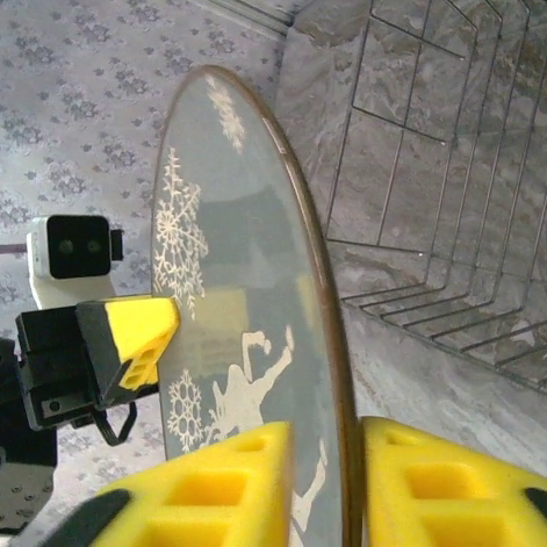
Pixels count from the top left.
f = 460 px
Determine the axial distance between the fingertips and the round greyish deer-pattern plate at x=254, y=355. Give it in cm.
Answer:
6.5cm
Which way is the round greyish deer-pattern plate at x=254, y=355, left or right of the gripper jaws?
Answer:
Left
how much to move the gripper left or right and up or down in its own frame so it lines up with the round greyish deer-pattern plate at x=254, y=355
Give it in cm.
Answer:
2.5cm to the left, 2.6cm down
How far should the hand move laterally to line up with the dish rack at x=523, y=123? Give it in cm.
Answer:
16.7cm to the right
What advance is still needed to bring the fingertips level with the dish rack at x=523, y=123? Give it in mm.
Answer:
321mm
